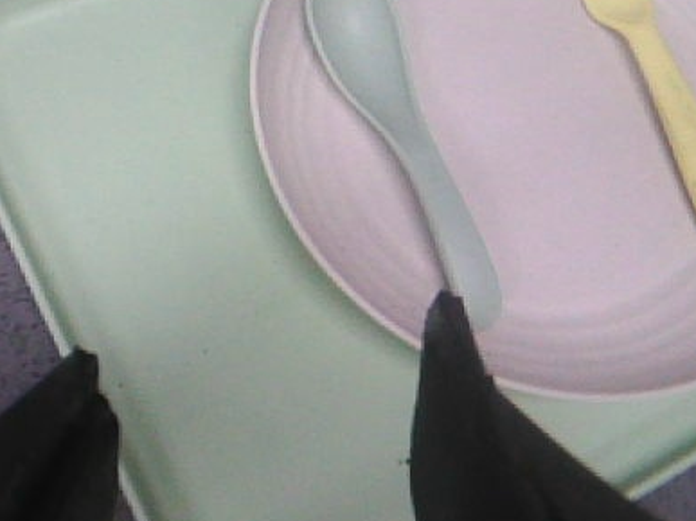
- Next, the distance between point (364, 124) and point (187, 272). (Unit: meters)
= 0.090
- Compute the depth of point (187, 272) in camera coordinates. (Unit: meters)
= 0.308
- How far into the scene is point (128, 220), counting from the camera? (Unit: meters)
= 0.310
- From this vantage point, how far off is point (601, 392)? (Unit: meters)
= 0.298
- Is point (150, 446) farther from the camera than point (364, 124)? (yes/no)
= no
